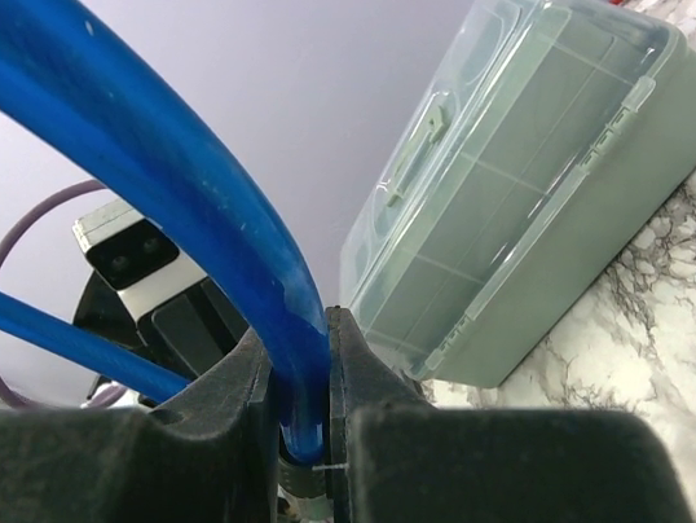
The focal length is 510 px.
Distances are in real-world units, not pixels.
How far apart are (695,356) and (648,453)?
1.496ft

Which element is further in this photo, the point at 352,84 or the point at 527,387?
the point at 352,84

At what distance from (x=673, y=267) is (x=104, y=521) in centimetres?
51.8

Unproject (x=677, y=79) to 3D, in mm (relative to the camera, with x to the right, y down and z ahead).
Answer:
(262, -145, 404)

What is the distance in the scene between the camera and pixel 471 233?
0.491m

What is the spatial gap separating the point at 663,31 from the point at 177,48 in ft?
1.959

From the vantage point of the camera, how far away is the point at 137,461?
1.62 inches

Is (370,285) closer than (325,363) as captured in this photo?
No

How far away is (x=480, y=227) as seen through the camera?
1.597 feet

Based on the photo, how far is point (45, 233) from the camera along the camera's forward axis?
77.9 cm

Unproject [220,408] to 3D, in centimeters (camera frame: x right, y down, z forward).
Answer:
(-1.9, 2.2, 7.7)

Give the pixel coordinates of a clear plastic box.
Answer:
(525, 181)

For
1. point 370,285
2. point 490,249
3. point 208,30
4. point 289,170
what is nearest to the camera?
point 490,249

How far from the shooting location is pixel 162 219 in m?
0.070

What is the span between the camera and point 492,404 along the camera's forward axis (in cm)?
63.1

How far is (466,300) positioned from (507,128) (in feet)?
0.602

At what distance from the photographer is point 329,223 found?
830 mm

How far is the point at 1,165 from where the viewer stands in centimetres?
74.2
